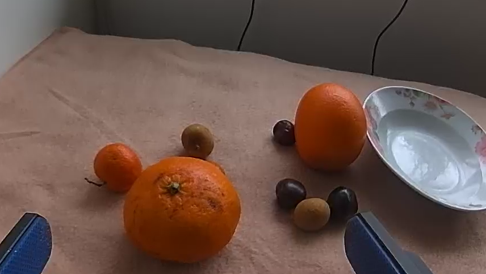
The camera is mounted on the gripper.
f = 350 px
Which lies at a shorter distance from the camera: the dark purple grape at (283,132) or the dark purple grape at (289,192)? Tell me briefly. The dark purple grape at (289,192).
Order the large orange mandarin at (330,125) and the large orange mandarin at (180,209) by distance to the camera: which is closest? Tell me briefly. I'd say the large orange mandarin at (180,209).
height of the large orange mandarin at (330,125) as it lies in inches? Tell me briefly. It's 2.4 inches tall.
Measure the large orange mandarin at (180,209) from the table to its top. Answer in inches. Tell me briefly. It's 2.0 inches tall.
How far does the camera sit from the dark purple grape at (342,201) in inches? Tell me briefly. The dark purple grape at (342,201) sits about 9.6 inches away.
